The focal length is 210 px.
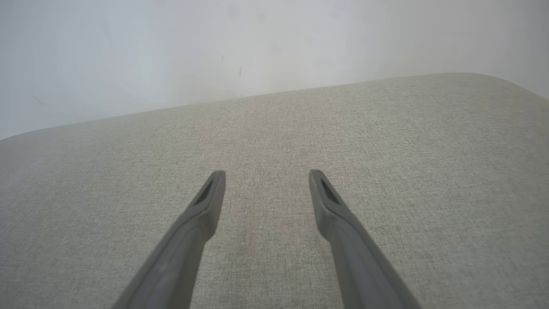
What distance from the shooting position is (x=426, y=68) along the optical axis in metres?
0.431

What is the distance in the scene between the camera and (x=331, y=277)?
0.376 ft

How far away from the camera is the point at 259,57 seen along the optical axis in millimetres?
438

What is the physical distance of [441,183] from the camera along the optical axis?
148 mm

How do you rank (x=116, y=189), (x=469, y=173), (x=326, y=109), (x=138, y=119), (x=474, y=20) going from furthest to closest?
(x=474, y=20), (x=138, y=119), (x=326, y=109), (x=116, y=189), (x=469, y=173)

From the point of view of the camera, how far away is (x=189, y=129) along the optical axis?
26.0 centimetres

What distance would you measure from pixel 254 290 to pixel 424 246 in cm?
10.0

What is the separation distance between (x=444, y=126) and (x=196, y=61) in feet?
1.463

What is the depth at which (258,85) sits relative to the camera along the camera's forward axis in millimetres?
474

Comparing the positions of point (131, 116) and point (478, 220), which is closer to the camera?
point (478, 220)

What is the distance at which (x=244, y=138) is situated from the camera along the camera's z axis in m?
0.223

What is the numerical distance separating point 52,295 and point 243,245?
129mm

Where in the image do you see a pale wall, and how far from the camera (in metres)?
(214, 52), 0.435 metres

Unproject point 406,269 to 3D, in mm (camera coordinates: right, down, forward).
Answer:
(72, 63, 112)

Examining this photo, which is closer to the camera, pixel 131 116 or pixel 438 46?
pixel 131 116

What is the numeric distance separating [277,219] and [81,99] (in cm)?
62.9

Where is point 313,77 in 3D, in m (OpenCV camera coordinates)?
(0.085, -0.166, 0.458)

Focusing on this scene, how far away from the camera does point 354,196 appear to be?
0.150m
